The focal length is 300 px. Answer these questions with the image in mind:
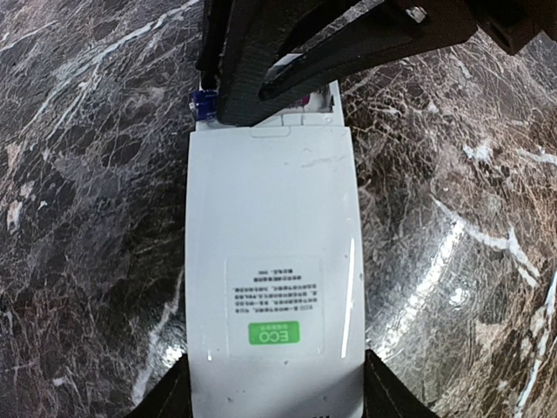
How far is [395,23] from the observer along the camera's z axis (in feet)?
0.209

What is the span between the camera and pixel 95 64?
12.5cm

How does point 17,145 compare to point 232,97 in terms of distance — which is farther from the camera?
point 17,145

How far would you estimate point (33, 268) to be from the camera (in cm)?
10.5

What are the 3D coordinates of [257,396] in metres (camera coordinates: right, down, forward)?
(-0.004, 0.056, 0.077)

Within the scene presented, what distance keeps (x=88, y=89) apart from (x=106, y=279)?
93 millimetres

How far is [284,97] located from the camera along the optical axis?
0.085 m

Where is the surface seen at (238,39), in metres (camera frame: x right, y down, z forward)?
(-0.008, -0.039, 0.061)

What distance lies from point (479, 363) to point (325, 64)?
5.03 inches

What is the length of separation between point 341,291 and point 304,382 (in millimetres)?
30

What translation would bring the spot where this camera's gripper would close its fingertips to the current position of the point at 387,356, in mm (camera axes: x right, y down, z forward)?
(41, 0, 3)

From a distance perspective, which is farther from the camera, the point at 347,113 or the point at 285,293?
the point at 347,113

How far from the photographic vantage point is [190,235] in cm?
8.9

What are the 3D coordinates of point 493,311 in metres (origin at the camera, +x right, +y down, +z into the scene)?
(0.093, 0.042, 0.096)

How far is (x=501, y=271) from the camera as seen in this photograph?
0.099 meters

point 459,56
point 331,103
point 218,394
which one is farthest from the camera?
point 459,56

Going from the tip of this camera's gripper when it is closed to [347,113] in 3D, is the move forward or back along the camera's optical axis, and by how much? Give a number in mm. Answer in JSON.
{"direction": "forward", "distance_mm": 21}

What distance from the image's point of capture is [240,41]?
60 millimetres

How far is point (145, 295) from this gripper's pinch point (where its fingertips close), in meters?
0.055

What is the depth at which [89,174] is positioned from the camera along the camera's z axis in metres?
0.112

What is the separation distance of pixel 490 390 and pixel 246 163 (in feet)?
0.457

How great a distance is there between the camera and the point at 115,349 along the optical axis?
0.322 feet

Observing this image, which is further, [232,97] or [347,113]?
[347,113]

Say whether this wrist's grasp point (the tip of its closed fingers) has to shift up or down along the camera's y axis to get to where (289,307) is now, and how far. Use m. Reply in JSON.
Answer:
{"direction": "up", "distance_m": 0.026}

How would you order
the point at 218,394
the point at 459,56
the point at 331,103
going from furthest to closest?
the point at 459,56, the point at 331,103, the point at 218,394

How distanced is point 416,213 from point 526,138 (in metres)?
0.083

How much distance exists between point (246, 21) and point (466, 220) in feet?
0.352
